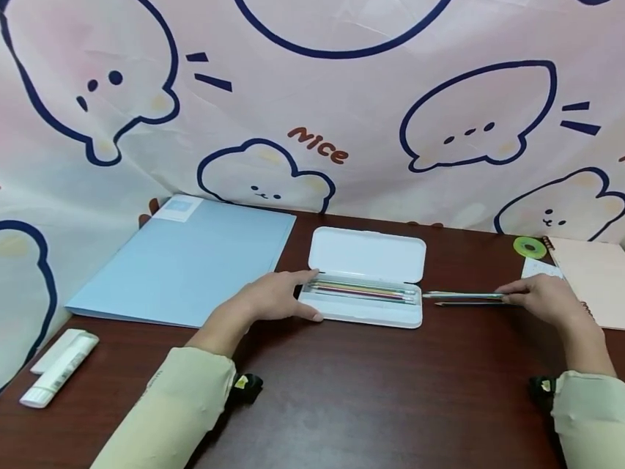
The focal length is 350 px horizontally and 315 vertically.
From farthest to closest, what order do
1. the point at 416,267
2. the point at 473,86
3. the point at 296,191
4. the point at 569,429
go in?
the point at 296,191
the point at 416,267
the point at 473,86
the point at 569,429

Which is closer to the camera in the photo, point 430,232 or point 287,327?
point 287,327

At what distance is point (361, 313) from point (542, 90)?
1.664ft

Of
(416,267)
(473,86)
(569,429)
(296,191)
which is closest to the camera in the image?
(569,429)

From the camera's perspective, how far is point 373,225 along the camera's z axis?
768mm

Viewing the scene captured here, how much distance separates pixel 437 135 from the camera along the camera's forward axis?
579mm

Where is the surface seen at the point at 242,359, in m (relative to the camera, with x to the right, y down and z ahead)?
(-0.095, 0.194, 0.511)

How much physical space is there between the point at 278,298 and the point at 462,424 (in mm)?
301

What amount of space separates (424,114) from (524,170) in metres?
0.258

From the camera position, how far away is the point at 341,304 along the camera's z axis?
1.845 ft

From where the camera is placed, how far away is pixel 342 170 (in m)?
0.638

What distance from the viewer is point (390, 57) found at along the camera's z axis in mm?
460

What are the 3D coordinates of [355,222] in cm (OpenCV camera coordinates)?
(9.5, -2.9, 77.0)

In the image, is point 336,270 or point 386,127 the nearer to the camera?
point 386,127

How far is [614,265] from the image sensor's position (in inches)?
26.88

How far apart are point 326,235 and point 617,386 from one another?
0.470m

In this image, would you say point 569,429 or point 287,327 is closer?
point 569,429

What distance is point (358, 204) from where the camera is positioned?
0.733 meters

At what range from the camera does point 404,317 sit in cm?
54.1

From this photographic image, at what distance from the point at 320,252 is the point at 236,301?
0.641 ft

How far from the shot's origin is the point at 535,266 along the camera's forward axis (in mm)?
646

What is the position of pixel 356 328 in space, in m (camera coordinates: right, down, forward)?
(0.069, 0.165, 0.546)

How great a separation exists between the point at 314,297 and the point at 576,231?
594 mm
